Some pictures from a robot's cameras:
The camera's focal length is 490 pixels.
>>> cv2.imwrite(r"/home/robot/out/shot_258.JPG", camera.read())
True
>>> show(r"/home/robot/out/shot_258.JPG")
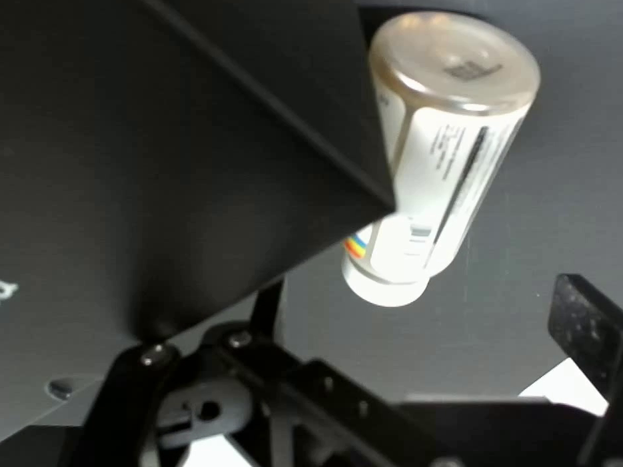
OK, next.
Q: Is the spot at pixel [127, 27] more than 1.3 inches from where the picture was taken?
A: Yes.
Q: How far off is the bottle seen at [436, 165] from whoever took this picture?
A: 5.9 inches.
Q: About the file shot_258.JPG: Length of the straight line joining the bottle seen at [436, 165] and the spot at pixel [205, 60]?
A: 4.0 inches.
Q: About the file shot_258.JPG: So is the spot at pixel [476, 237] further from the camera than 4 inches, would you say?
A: Yes.
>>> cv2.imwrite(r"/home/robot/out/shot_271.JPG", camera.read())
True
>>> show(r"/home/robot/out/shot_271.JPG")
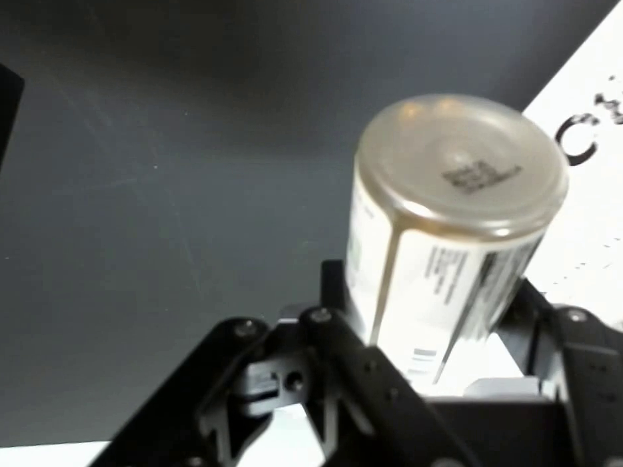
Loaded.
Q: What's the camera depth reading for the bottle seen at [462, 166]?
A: 4.7 inches.
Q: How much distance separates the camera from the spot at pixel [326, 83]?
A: 10.2 inches.
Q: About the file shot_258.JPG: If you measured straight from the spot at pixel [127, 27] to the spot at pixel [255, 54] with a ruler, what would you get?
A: 0.7 inches.
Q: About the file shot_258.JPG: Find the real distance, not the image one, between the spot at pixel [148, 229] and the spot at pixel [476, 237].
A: 8.0 inches.
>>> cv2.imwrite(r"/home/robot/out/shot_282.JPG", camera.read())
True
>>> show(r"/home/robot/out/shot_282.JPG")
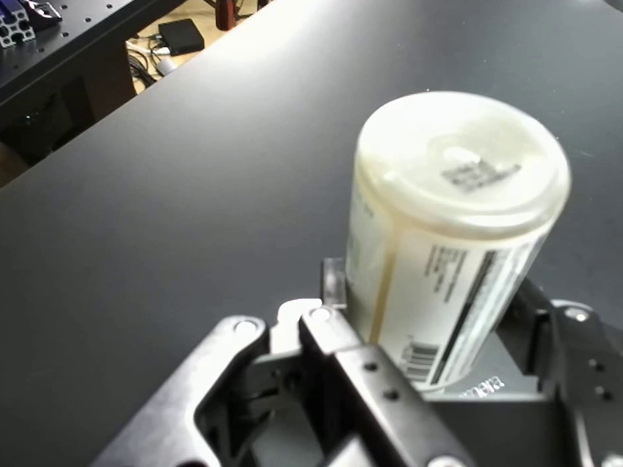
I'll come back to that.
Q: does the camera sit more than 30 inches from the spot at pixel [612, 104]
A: No.
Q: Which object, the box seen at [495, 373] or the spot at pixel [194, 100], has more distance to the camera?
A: The spot at pixel [194, 100].
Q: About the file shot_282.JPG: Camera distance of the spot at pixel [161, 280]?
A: 14.8 inches.
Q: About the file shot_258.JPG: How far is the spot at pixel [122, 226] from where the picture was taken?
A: 3.3 inches.
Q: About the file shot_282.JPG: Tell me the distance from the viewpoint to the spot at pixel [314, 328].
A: 4.6 inches.
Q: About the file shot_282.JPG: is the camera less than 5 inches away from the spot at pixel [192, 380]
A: Yes.
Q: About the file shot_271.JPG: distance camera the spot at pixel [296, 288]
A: 15.4 inches.
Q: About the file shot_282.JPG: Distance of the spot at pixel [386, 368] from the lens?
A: 3.7 inches.
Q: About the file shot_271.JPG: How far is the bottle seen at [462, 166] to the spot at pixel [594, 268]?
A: 10.1 inches.
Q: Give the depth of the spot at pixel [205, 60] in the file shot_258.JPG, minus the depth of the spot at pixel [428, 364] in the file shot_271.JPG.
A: -3.4 inches.
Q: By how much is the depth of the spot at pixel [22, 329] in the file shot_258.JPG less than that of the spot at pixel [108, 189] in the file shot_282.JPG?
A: 12.0 inches.
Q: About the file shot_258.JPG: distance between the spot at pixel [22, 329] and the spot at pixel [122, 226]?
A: 1.6 inches.
